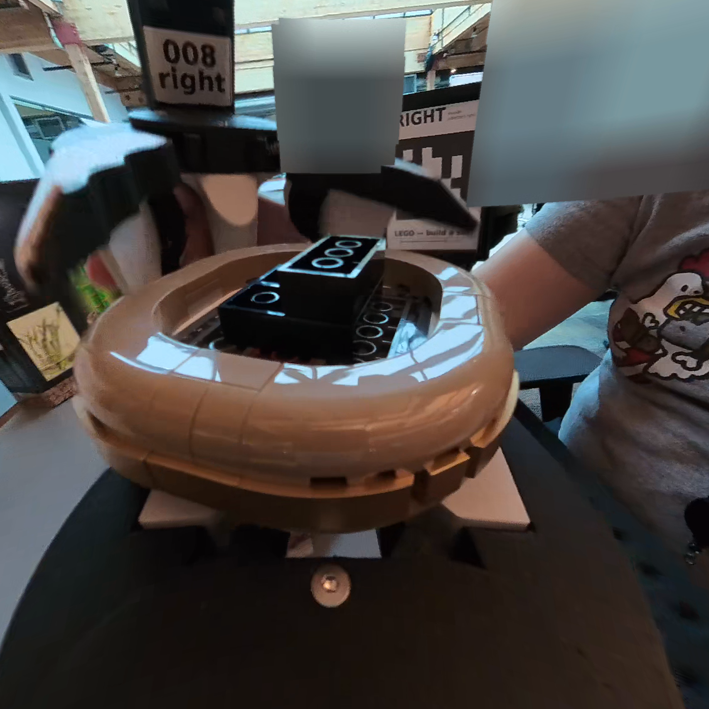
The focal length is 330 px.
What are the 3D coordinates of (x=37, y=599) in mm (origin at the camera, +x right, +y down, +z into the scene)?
(-50, 38, 51)

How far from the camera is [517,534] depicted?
0.204 feet

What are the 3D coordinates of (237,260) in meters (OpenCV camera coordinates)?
(-0.037, -0.029, 0.102)

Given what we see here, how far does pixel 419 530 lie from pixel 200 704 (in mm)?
43

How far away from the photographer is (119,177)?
95 millimetres

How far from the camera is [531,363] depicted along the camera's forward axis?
58.3 cm

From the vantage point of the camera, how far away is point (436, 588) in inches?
2.06

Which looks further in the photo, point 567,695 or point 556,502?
point 556,502

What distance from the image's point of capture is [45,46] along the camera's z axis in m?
4.58

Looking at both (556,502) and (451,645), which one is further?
(556,502)

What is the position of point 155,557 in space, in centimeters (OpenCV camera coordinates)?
(-3.7, 3.7, 6.0)

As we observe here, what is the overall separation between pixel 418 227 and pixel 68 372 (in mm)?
628

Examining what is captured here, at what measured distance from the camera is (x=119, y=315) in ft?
0.22

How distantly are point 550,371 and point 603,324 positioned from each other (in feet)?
5.53

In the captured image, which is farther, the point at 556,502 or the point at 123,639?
the point at 556,502

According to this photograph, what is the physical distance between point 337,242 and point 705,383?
318 mm

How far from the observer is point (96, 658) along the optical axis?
4.2 cm

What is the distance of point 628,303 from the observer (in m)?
0.31

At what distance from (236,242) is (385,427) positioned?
148mm

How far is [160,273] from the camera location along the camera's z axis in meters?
0.14
